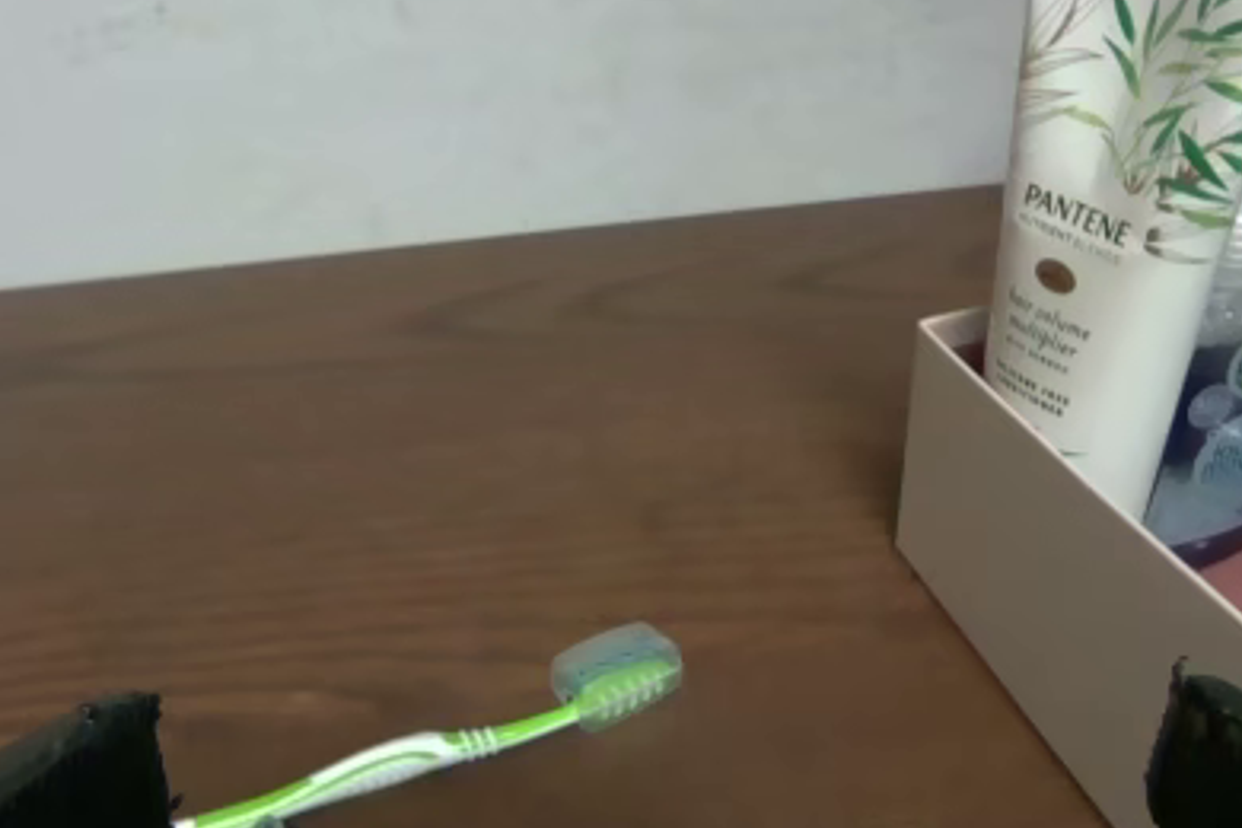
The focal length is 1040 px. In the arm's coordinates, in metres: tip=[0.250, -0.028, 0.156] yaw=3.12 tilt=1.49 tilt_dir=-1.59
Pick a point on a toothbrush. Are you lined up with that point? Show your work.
Toothbrush: at (619, 670)
Going straight down, the gripper lands: below the image
Offset right in the image ≈ -0.011 m
Offset up in the image ≈ 0.163 m
Image right, in the arm's axes = (cos(yaw), sin(yaw)) = (cos(3.12), sin(3.12)) = (-1.000, 0.022)
Image up, in the arm's axes = (-sin(yaw), cos(yaw)) = (-0.022, -1.000)
Move = offset right · image right + offset up · image up = -0.011 · (-1.000, 0.022) + 0.163 · (-0.022, -1.000) = (0.007, -0.163) m
New position = tip + move = (0.250, -0.028) + (0.007, -0.163) = (0.257, -0.191) m
Distance to move = √(0.007² + (-0.163)²) = 0.163 m
Lined up (within 0.02 m)? 0.163 ≥ 0.02, so no
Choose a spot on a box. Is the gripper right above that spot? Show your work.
Box: at (1081, 606)
Going straight down, the gripper lands: below the image
Offset right in the image ≈ 0.111 m
Offset up in the image ≈ 0.134 m
Image right, in the arm's axes = (cos(yaw), sin(yaw)) = (cos(3.12), sin(3.12)) = (-1.000, 0.022)
Image up, in the arm's axes = (-sin(yaw), cos(yaw)) = (-0.022, -1.000)
Move = offset right · image right + offset up · image up = 0.111 · (-1.000, 0.022) + 0.134 · (-0.022, -1.000) = (-0.114, -0.132) m
New position = tip + move = (0.250, -0.028) + (-0.114, -0.132) = (0.136, -0.160) m
Distance to move = √((-0.114)² + (-0.132)²) = 0.174 m
Lined up (within 0.02 m)? 0.174 ≥ 0.02, so no
